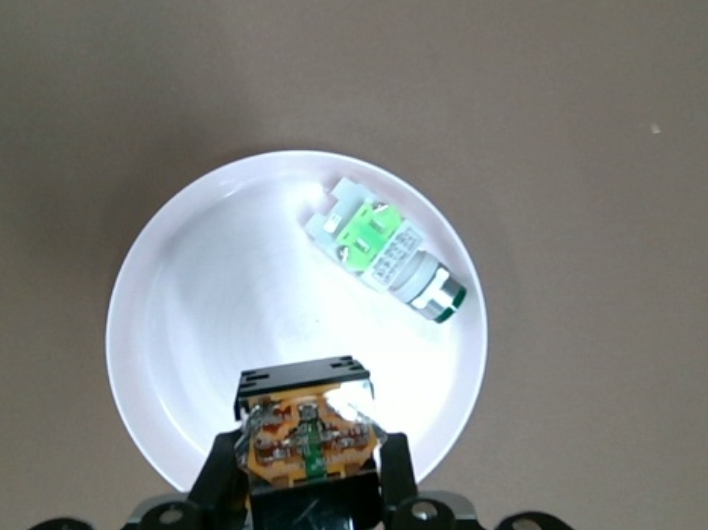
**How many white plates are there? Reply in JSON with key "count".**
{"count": 1}

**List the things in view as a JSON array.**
["round white plate", "push-button switch with green parts", "clear-cased orange and black component", "black gripper", "brown surface"]

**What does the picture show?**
A black gripper holds a clear-cased orange and black component over a white plate that has a grey and green push-button switch on it.

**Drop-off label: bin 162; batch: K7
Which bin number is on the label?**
Bin 162

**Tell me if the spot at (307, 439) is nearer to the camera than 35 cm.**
yep

